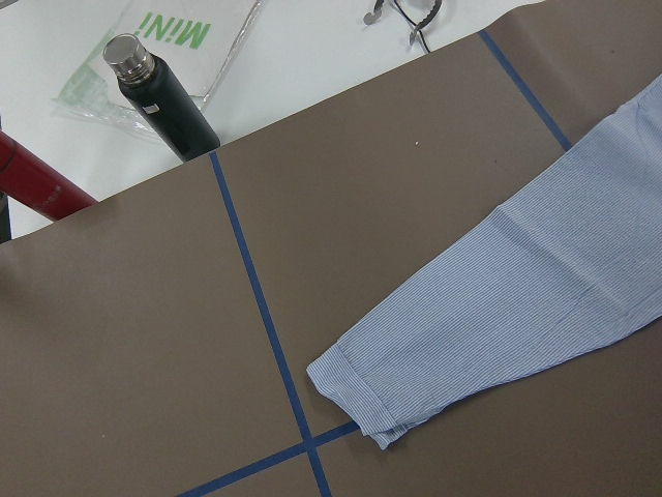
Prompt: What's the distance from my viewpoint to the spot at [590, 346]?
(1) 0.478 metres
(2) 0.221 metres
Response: (1)

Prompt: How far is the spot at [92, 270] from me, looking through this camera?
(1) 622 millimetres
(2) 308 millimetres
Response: (1)

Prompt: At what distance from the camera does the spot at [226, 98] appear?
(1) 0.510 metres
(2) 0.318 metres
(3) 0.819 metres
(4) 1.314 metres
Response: (3)

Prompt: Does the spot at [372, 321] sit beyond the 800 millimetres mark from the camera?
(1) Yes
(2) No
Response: (2)

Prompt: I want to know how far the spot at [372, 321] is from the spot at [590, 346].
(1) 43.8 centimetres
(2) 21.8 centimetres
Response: (2)

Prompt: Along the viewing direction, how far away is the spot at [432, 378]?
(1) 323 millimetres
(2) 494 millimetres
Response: (2)

